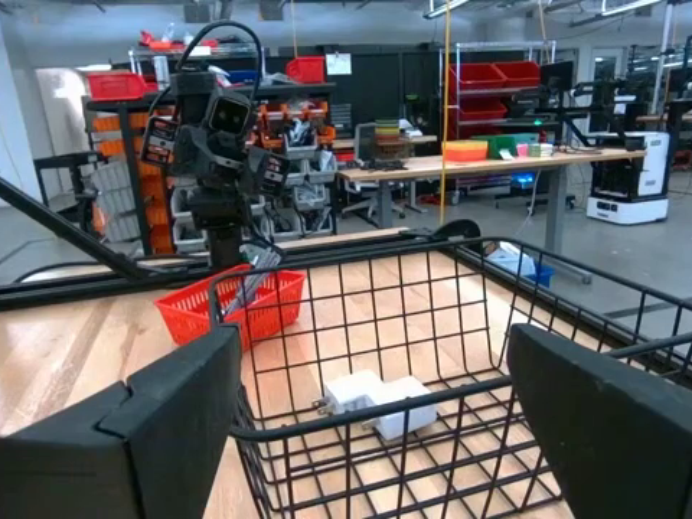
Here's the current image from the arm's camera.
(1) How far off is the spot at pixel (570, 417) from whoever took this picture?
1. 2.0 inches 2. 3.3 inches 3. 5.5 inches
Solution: 2
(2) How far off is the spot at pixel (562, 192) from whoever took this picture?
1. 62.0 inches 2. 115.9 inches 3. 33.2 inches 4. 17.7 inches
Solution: 2
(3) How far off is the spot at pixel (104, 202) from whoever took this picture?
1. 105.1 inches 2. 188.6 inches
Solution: 1
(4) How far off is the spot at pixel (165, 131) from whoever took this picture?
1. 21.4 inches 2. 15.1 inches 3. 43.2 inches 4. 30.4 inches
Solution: 1
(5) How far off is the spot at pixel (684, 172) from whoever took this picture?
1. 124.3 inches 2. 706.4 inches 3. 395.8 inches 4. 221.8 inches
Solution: 4
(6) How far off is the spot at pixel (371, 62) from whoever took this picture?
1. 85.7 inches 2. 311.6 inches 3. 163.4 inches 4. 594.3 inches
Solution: 3
